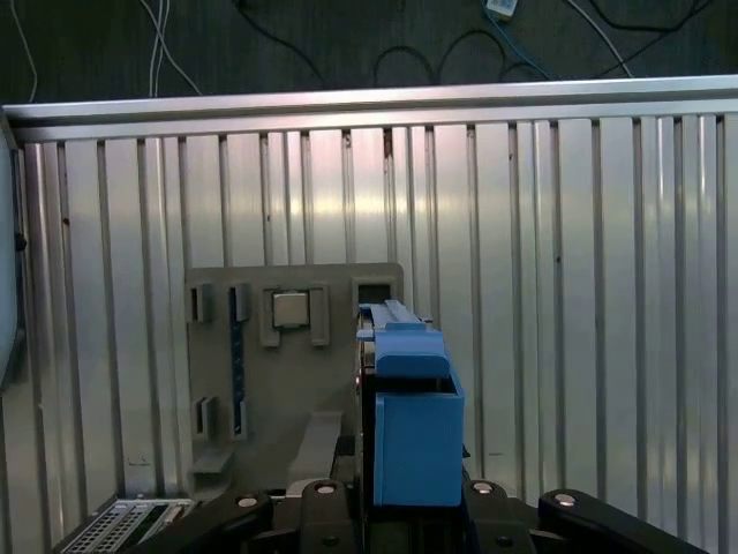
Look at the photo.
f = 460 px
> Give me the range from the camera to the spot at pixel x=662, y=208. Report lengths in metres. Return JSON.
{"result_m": 0.440}
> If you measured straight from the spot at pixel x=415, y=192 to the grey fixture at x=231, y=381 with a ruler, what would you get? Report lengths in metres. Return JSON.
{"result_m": 0.247}
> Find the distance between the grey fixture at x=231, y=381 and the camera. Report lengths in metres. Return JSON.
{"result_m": 0.413}
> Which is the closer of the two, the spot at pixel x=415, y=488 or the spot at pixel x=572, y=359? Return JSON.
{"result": "spot at pixel x=415, y=488"}
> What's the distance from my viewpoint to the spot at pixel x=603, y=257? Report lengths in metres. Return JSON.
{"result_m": 0.443}
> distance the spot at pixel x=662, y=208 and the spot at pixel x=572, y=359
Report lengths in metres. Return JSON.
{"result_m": 0.171}
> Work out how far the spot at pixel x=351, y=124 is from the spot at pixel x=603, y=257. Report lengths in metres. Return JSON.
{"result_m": 0.277}
